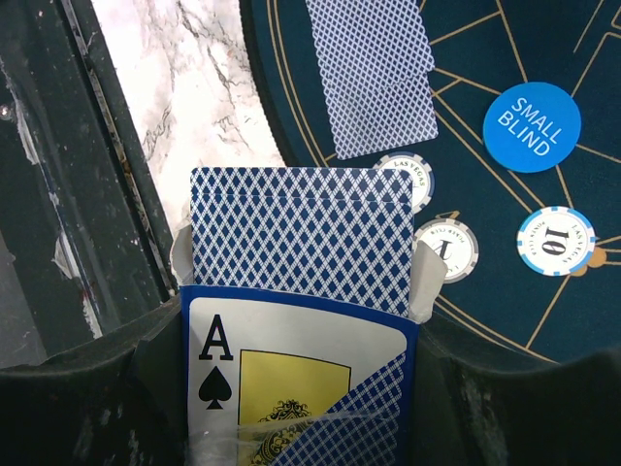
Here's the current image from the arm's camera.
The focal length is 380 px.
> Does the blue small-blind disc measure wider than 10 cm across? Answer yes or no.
No.
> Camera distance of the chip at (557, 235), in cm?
Along the camera's viewing axis, the chip at (557, 235) is 21.6 cm out.
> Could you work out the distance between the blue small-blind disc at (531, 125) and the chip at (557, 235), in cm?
The actual distance between the blue small-blind disc at (531, 125) and the chip at (557, 235) is close to 6.4 cm.
